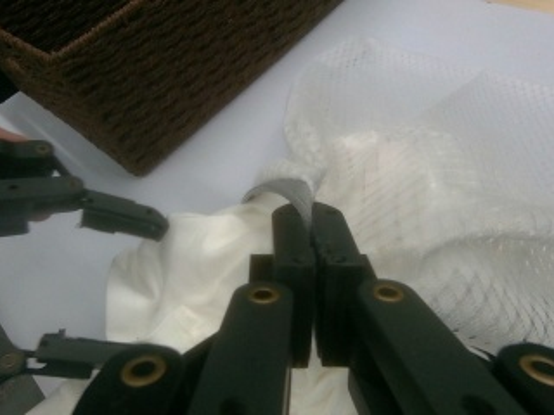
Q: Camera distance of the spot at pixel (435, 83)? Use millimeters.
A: ~315 mm
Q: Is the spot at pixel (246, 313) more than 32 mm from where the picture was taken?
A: Yes
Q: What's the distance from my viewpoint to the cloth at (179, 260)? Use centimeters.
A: ~16.6 cm
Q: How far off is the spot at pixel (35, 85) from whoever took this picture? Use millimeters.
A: ~321 mm
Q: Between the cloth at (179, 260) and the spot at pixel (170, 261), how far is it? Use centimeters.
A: ~0.7 cm
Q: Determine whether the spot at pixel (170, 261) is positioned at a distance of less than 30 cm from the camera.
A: Yes
